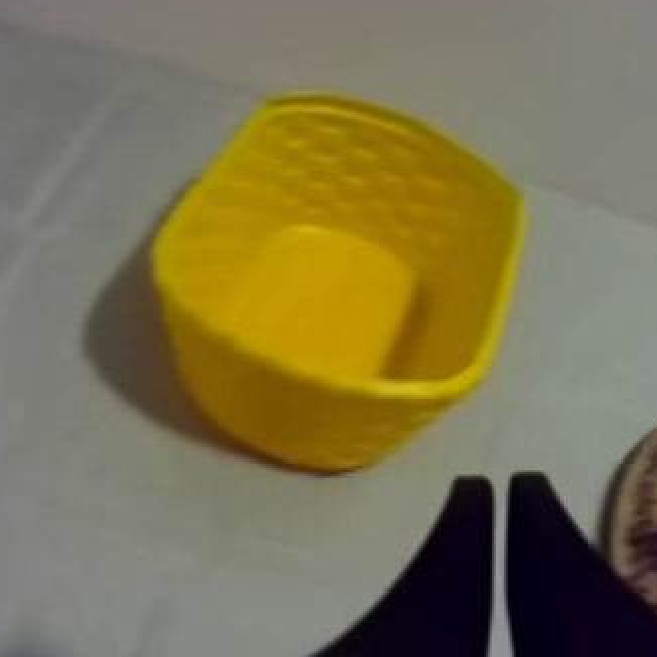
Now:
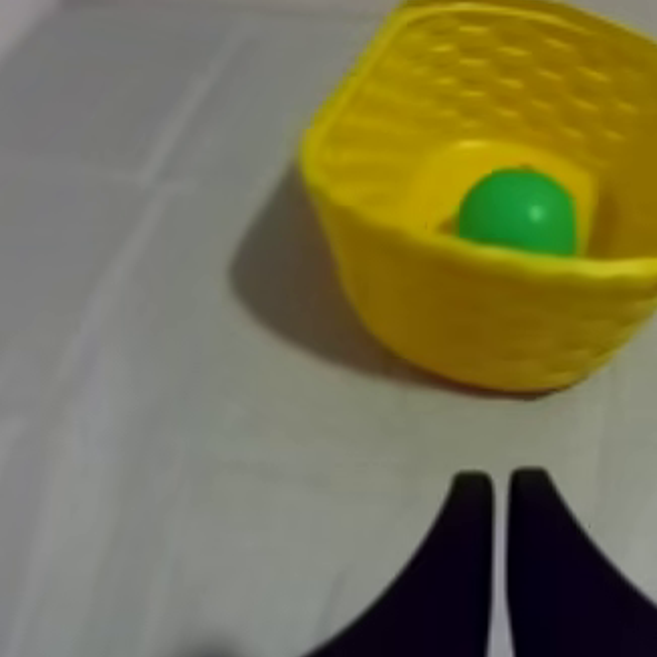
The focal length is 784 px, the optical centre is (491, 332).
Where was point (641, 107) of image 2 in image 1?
[463, 218]
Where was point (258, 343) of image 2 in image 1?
[104, 398]
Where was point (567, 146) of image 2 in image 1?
[394, 240]
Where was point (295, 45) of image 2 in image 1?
[167, 102]
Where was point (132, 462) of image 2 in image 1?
out of view
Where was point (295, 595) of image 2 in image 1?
[121, 623]
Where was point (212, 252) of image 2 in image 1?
[71, 306]
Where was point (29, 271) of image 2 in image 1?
out of view
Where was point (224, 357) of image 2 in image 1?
[74, 407]
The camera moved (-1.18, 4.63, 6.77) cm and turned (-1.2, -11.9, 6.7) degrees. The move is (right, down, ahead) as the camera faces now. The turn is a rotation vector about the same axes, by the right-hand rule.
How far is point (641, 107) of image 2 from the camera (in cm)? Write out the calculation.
Match in image 1: (463, 218)
Lens distortion: too large to triangulate
Depth by eye ~ 47.5 cm
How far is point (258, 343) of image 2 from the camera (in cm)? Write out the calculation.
Match in image 1: (104, 398)
Lens distortion: too large to triangulate
Depth by eye ~ 40.5 cm
